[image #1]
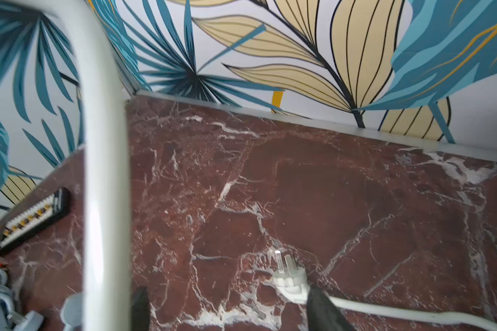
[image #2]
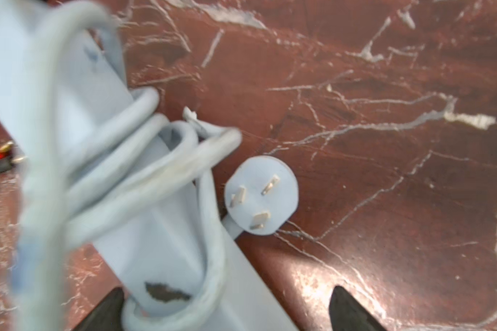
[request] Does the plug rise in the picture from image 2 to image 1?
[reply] no
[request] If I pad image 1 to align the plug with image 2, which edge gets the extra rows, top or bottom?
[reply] bottom
